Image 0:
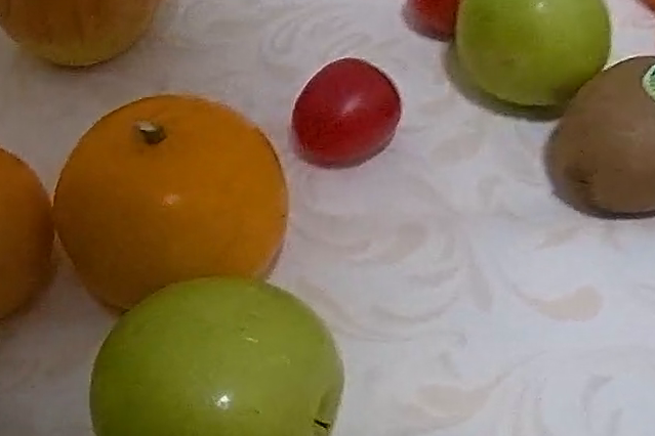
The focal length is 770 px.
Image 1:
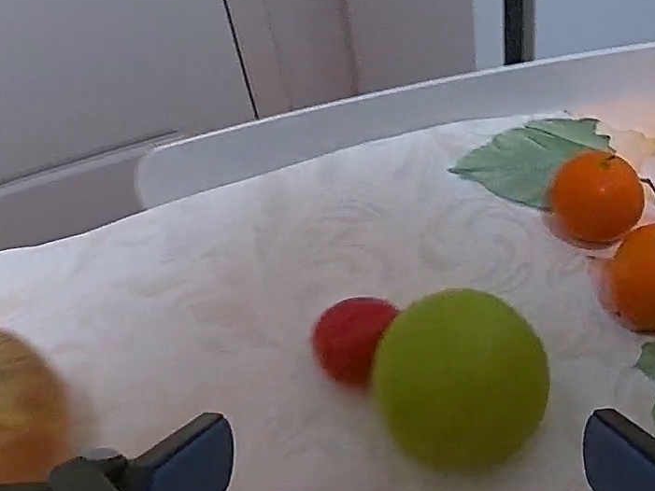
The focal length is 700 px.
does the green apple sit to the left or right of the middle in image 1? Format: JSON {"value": "right"}
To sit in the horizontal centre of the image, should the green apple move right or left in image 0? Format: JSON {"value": "right"}
